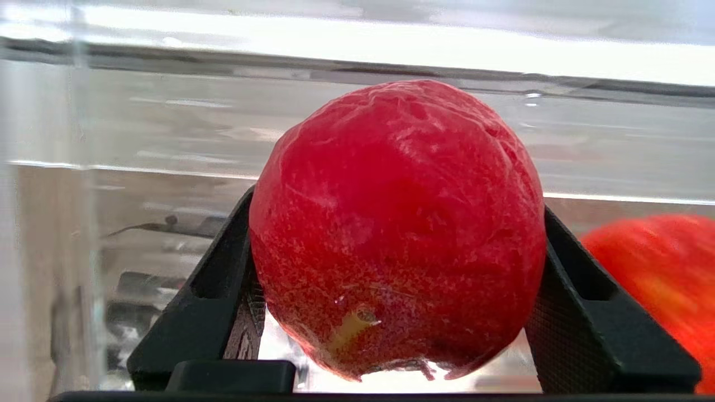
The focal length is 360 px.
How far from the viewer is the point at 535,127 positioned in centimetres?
22.1

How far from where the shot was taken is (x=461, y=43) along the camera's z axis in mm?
195

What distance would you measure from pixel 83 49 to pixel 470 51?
212 mm

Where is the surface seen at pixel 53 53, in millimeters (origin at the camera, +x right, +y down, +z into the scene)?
(-166, -81, 193)

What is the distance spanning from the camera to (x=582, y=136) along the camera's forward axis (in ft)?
0.735

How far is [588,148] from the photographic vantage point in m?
0.225

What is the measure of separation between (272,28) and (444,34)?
0.090 m

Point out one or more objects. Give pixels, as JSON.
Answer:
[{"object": "red fruit", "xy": [397, 224]}]

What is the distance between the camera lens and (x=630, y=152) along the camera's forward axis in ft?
0.733

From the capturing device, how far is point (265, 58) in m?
0.201

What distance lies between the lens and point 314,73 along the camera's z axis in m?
0.206

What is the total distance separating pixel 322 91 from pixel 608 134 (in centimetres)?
18.0

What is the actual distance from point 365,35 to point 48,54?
173 millimetres

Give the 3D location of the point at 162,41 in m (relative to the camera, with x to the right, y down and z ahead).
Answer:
(-0.105, -0.086, 0.190)

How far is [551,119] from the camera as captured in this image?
220 millimetres
